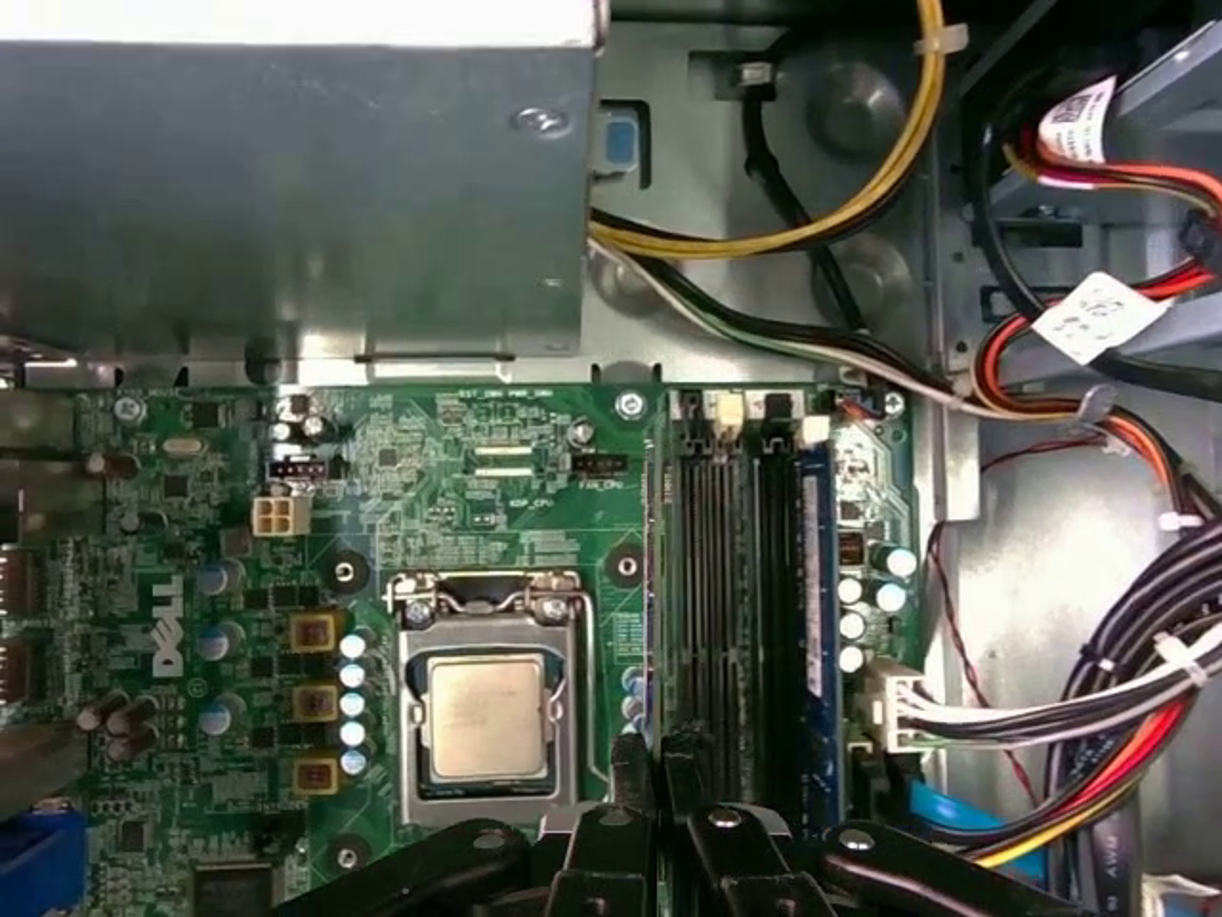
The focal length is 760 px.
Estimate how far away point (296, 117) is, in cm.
7.5
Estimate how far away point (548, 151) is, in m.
0.084
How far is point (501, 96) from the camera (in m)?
0.071
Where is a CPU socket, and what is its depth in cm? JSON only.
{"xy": [493, 667], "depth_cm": 19.6}
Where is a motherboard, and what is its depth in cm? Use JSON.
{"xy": [354, 621], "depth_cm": 19.9}
